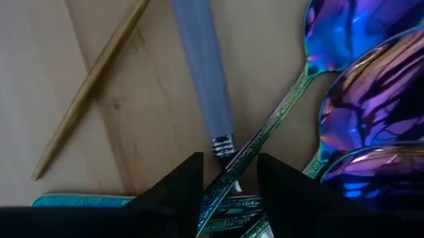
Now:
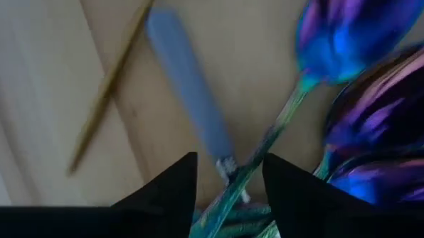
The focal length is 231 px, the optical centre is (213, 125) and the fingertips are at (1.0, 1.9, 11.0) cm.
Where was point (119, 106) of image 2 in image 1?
[100, 105]
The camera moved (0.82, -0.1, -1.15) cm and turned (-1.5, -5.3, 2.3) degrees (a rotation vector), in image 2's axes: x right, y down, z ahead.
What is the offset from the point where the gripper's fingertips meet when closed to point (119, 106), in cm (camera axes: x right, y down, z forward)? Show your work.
In image 1: (100, 105)
Lens distortion: small
With the camera's turn undone = (100, 105) rotated by (1.5, 5.3, -2.3) degrees = (124, 104)
Parallax in x = 124 - 119 = 5 px, too small to triangulate
Estimated depth ≈ 13.2 cm
Right of the camera = (x - centre x) × depth / focal length = (119 - 213) × 13.2 / 231 = -5.4 cm
Down from the camera = (y - centre y) × depth / focal length = (106 - 125) × 13.2 / 231 = -1.1 cm
Offset = (right, down, depth) - fingertips = (-5.4, -1.1, 13.2) - (1.0, 1.9, 11.0) = (-6.4, -3.0, 2.2) cm
Between the fingers? no
